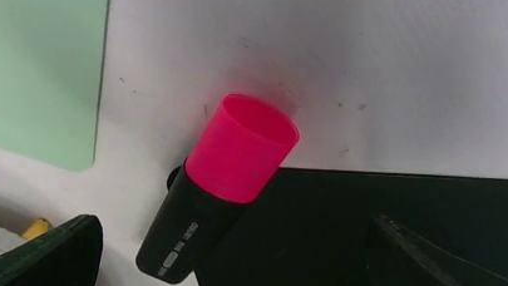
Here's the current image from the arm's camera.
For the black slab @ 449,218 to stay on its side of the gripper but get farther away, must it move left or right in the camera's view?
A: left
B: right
B: right
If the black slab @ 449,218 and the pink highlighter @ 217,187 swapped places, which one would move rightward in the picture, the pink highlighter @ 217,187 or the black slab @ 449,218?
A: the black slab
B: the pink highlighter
B: the pink highlighter
